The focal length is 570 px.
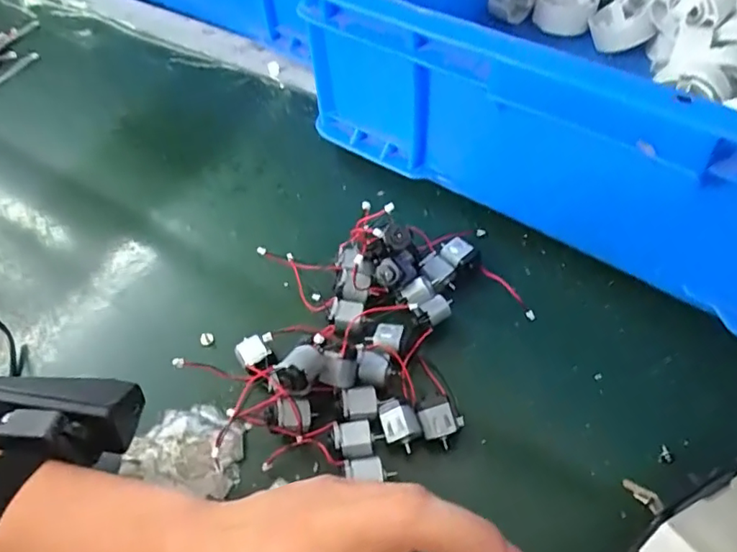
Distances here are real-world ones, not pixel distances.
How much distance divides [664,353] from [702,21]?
0.878 feet

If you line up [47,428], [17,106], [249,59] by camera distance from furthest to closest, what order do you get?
[17,106] > [249,59] > [47,428]

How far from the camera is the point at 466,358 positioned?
0.334 metres

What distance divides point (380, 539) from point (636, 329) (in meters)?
0.227

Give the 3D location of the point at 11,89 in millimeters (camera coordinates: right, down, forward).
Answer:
(-395, -206, 624)

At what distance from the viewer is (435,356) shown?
33.5 cm

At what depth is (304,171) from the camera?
17.29 inches

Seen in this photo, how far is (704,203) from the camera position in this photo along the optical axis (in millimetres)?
273

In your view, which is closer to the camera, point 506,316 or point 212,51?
point 506,316

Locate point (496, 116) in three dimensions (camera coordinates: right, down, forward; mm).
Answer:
(72, -91, 321)

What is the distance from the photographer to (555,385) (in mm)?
322

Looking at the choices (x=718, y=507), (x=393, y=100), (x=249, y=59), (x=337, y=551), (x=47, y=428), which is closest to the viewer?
(x=337, y=551)

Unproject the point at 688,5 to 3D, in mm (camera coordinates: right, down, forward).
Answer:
(237, -201, 419)

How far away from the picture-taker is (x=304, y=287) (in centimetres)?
36.2

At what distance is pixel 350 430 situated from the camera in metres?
0.300

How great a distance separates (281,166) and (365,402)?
0.222 metres

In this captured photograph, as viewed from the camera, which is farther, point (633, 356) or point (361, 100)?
point (361, 100)

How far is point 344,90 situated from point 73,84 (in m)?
0.390

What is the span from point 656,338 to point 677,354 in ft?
0.046

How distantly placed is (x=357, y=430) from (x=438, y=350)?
7.2cm

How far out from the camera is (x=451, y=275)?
0.356 m

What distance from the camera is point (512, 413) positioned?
12.40 inches

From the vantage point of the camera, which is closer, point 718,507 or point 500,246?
point 718,507
